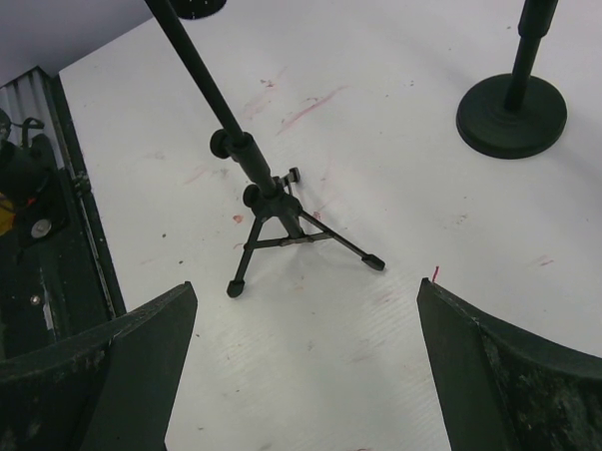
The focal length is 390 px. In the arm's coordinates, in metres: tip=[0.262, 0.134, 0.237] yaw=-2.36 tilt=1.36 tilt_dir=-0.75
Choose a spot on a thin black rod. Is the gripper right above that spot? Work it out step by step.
Thin black rod: at (529, 45)
Spot straight below the gripper: (368, 380)
Gap right in the image ~ 0.172 m
Gap up in the image ~ 0.257 m
Image right, in the arm's axes = (cos(yaw), sin(yaw)) = (cos(-2.36), sin(-2.36)) = (-0.710, -0.704)
Image up, in the arm's axes = (-sin(yaw), cos(yaw)) = (0.704, -0.710)
Move = gap right * image right + gap up * image up = 0.172 * (-0.710, -0.704) + 0.257 * (0.704, -0.710) = (0.059, -0.304) m
New position = tip + move = (0.262, 0.134) + (0.059, -0.304) = (0.321, -0.170) m
Distance to move = sqrt(0.059**2 + (-0.304)**2) = 0.310 m
Lined up (within 0.02 m)? 0.310 >= 0.02, so no
